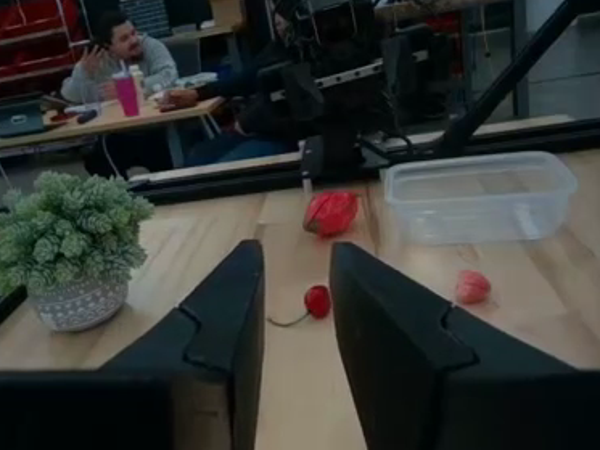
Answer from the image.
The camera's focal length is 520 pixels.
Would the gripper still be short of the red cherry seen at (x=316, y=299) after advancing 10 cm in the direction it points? Yes.
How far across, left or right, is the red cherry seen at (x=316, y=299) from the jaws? To be in line with the red cherry seen at (x=316, y=299), the fingertips should slide 44 mm right.
